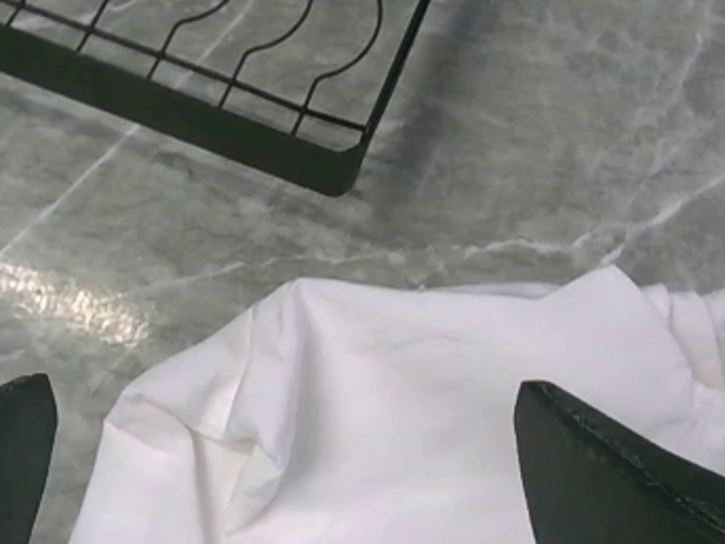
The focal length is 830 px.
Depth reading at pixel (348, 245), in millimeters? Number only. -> 390
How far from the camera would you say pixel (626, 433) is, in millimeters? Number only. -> 117
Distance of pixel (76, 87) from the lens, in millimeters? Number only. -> 356
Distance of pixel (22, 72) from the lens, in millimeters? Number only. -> 362
